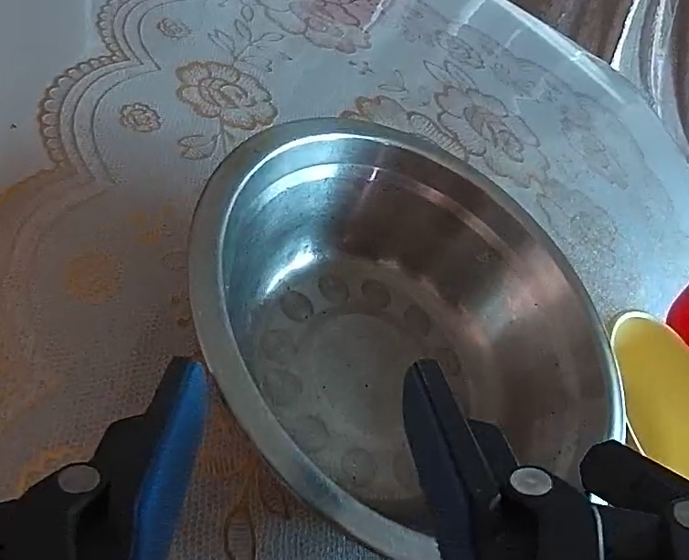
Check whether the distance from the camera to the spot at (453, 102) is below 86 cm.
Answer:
Yes.
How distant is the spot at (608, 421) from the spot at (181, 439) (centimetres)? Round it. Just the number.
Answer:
15
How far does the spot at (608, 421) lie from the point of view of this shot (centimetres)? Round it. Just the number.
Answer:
18
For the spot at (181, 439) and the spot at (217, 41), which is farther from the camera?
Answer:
spot at (217, 41)
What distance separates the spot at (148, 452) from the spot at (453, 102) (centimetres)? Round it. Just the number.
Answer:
37
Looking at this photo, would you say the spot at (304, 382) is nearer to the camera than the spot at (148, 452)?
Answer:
No.
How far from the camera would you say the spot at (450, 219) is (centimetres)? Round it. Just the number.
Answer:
23
